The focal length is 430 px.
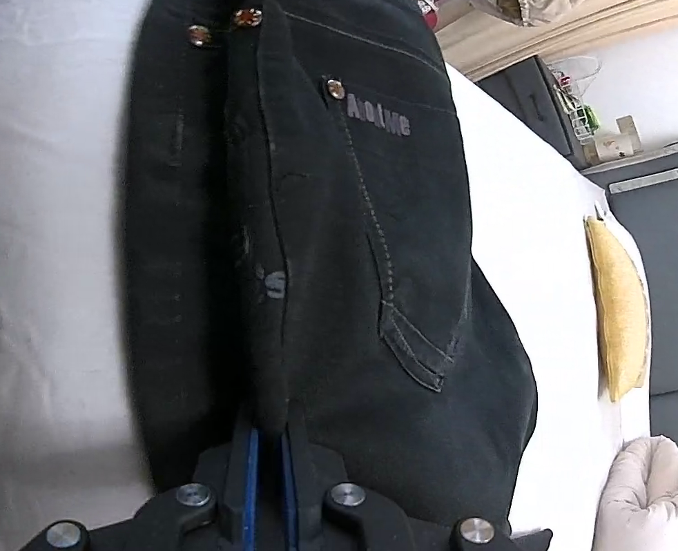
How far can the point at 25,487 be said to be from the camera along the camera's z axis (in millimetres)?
84

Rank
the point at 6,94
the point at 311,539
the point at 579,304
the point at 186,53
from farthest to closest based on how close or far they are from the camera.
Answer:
the point at 579,304 > the point at 186,53 > the point at 6,94 > the point at 311,539

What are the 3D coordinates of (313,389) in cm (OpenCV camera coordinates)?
(-0.9, 4.0, 14.6)

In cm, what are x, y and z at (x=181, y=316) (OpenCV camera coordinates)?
(-4.9, 1.3, 12.6)

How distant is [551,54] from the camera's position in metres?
1.43

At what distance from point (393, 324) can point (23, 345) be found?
0.14 metres

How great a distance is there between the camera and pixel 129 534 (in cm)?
5.6

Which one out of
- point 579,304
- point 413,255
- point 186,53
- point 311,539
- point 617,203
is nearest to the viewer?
point 311,539

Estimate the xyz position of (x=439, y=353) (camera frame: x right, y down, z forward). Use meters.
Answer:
(0.051, 0.038, 0.206)

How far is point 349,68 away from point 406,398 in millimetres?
166

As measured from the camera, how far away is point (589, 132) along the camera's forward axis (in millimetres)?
1436

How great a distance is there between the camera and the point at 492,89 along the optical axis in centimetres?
153.5

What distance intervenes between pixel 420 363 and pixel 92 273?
145 millimetres

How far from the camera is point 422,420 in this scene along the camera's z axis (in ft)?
0.60

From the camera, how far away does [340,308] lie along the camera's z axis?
0.16 metres

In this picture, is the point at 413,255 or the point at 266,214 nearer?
the point at 266,214

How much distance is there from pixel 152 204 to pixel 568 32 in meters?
1.74

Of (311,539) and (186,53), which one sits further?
(186,53)

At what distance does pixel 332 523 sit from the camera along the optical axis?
73mm

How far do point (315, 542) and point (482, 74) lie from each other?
1.79 m

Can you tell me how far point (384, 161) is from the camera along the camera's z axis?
20.4 cm

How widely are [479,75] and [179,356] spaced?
5.765 ft

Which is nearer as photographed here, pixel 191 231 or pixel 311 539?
pixel 311 539
